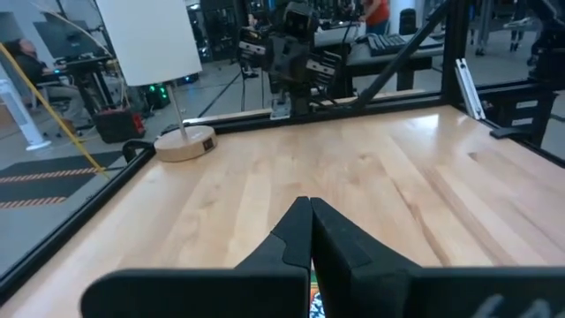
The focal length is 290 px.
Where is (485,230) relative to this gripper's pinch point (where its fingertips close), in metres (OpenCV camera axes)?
(0.215, 0.058, 0.207)

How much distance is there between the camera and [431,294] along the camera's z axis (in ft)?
0.12

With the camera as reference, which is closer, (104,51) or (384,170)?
(384,170)

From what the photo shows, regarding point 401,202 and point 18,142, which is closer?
point 401,202

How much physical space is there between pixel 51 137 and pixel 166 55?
473.3 cm

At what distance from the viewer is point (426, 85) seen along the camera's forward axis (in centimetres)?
103.6

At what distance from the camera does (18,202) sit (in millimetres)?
2519

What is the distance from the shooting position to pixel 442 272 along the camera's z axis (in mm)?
35

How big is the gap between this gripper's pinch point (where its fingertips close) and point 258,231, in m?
0.28

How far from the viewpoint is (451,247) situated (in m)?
0.30

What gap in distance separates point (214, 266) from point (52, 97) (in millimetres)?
4601

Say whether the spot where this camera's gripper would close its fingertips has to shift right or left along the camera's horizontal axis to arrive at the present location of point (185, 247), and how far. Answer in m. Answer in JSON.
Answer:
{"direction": "left", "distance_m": 0.138}

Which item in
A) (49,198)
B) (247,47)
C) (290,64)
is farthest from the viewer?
(49,198)

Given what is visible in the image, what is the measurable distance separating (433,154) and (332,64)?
23.3 centimetres

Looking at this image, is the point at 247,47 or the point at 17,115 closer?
the point at 247,47

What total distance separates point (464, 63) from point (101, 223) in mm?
791

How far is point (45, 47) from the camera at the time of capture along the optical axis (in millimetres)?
3637

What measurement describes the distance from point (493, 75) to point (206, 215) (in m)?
4.34

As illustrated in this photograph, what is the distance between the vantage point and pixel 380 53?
3.416ft

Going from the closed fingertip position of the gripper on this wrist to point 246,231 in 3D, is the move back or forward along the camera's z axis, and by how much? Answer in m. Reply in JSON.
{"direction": "forward", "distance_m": 0.270}

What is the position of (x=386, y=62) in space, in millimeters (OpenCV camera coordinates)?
(363, -355, 1017)

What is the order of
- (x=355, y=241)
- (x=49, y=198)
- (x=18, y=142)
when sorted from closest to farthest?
(x=355, y=241)
(x=49, y=198)
(x=18, y=142)

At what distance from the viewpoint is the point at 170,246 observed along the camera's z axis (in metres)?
0.38

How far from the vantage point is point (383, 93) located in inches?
34.10

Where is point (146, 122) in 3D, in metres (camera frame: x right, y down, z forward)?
(-1.947, -0.553, 4.006)

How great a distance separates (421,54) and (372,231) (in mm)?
869

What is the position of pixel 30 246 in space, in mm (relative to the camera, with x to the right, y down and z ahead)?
(-1713, 575, 1909)
